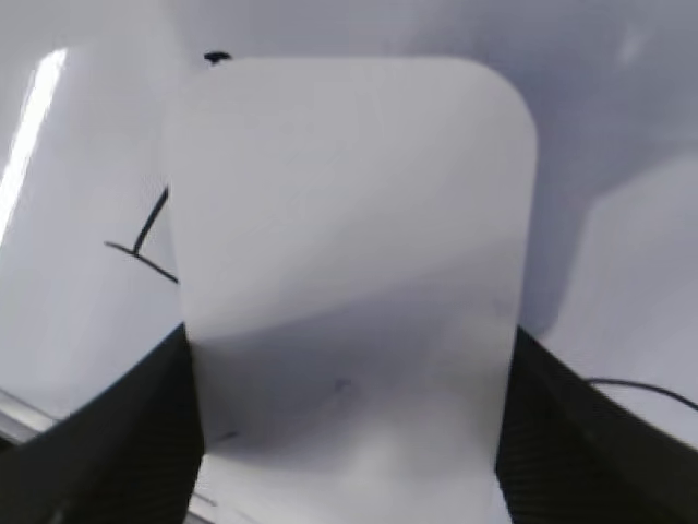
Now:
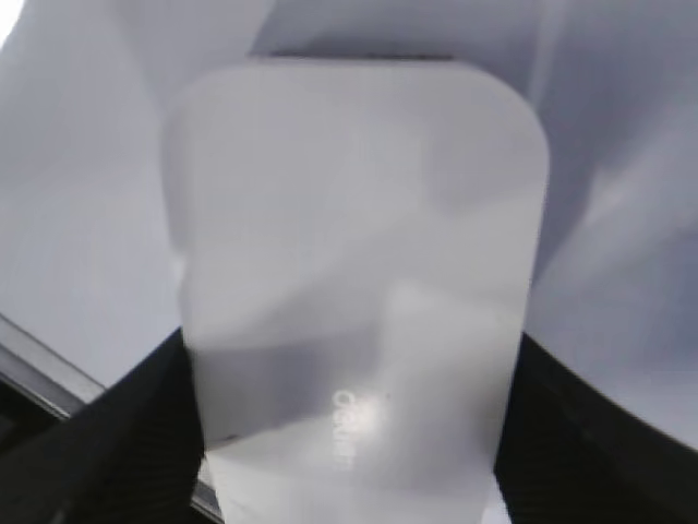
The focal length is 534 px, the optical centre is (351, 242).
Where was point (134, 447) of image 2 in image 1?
on the gripper
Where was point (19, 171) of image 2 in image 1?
out of view
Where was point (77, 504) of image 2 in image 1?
on the gripper
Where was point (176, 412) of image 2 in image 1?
on the gripper
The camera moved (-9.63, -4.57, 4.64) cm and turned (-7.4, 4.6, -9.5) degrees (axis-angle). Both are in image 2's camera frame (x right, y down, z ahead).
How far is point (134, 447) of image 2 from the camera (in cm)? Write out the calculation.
Same point in image 1: it moves with the camera, so can't triangulate
Estimated depth ≈ 7.8 cm
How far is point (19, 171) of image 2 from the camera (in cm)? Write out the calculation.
Same point in image 1: out of view, so can't triangulate
Estimated depth ≈ 13.3 cm
